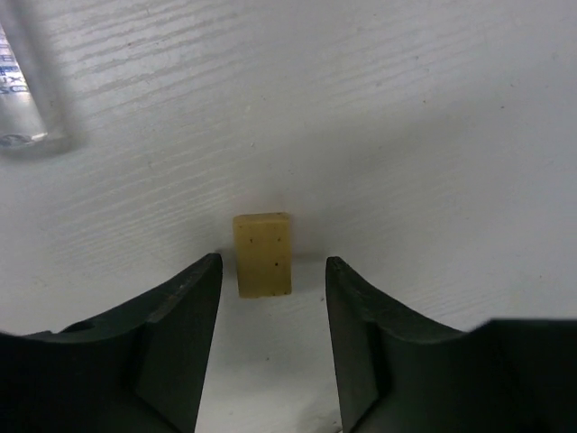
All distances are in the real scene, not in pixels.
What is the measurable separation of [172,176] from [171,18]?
2.20 inches

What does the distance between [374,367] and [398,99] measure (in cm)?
10.8

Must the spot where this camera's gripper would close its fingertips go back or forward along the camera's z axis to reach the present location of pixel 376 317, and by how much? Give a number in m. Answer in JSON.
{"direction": "back", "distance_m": 0.068}

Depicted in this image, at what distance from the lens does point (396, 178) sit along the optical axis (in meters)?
0.15

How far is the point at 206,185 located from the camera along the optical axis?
140 mm

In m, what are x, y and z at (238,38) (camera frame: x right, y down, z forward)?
(-0.017, -0.066, 0.126)

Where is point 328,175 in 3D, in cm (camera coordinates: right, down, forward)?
(1.8, -1.9, 14.4)

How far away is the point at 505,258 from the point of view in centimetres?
16.3

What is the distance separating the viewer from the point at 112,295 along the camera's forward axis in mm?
149

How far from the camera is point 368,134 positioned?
140mm

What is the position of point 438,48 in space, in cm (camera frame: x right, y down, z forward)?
(5.9, -6.6, 13.3)

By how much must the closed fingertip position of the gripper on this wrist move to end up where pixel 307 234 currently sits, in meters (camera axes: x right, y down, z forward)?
(0.015, -0.011, 0.001)

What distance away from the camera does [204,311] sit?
0.388 ft

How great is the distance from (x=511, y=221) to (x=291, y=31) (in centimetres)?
12.5

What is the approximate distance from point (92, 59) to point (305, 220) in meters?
0.10

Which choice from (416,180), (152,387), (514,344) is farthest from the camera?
(416,180)

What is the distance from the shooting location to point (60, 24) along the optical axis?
12.0cm

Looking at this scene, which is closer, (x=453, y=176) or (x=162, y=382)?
(x=162, y=382)

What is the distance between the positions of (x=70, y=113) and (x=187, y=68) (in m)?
0.05

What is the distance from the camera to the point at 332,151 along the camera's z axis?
14.1cm

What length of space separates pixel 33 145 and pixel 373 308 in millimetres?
133

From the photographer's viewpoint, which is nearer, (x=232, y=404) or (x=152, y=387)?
(x=152, y=387)

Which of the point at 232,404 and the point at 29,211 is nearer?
the point at 29,211

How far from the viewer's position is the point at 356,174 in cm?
14.5

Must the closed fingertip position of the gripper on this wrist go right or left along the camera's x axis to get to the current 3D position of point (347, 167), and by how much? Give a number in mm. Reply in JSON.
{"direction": "right", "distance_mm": 31}

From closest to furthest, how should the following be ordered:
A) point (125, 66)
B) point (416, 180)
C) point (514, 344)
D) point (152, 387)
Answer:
point (514, 344), point (152, 387), point (125, 66), point (416, 180)

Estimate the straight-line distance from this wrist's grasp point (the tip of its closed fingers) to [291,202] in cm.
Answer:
2.7
